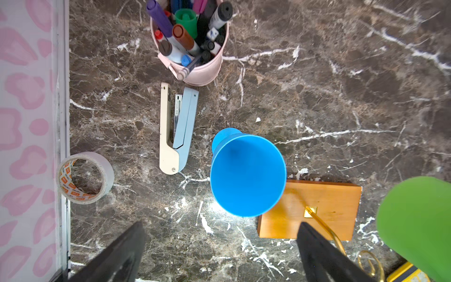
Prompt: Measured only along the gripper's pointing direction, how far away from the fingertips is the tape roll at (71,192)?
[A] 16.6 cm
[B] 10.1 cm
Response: [A]

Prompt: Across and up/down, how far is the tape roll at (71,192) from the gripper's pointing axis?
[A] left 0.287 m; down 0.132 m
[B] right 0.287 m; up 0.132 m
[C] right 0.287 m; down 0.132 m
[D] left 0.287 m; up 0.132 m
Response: [A]

